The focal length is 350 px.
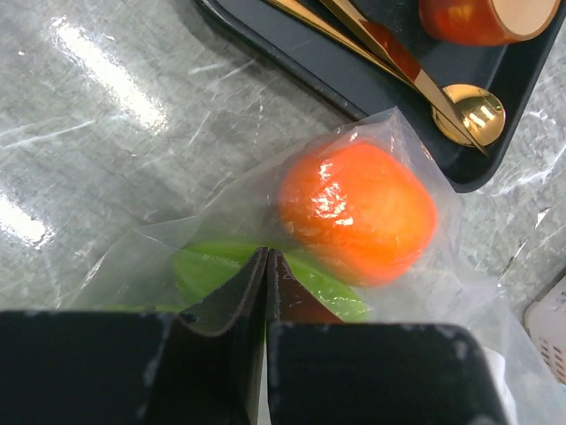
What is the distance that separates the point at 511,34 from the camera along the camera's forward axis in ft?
0.588

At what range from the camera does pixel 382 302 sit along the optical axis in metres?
0.249

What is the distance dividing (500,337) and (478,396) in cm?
36.0

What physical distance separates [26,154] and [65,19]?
0.189ft

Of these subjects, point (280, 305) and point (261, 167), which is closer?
point (280, 305)

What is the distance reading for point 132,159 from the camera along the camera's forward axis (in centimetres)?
16.0

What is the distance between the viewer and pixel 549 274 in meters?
0.343

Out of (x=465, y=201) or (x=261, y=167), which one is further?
(x=465, y=201)

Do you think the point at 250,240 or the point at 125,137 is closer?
the point at 125,137

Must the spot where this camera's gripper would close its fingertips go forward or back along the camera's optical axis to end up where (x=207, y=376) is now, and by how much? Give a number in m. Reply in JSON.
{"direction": "back", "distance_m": 0.101}

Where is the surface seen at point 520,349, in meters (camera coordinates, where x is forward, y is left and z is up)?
(0.330, -0.230, -0.130)

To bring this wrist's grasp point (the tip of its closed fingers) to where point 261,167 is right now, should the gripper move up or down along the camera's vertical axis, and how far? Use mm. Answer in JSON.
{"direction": "up", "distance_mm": 43}

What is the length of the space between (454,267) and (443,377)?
0.278m

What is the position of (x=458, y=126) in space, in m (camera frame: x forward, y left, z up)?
(0.227, -0.117, 0.058)

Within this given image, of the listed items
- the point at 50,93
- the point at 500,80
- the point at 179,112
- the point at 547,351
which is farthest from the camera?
the point at 547,351

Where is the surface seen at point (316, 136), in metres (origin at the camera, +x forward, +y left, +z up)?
(0.199, -0.020, 0.045)

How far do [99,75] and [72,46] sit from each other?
14mm

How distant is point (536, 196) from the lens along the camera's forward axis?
31.0 cm

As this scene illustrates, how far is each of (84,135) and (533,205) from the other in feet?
1.162

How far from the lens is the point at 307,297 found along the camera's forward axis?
9.2 centimetres

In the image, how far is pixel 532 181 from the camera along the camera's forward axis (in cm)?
30.3

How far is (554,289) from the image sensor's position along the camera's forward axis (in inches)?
13.35

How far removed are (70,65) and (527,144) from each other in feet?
1.089

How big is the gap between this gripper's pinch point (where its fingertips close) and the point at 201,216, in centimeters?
4.8

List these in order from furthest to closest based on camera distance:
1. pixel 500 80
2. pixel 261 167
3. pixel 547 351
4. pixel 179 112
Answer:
pixel 547 351
pixel 500 80
pixel 261 167
pixel 179 112

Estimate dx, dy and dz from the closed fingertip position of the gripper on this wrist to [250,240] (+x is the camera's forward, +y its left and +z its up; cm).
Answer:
(3.1, 1.0, 0.4)

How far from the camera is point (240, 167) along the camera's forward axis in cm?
18.3
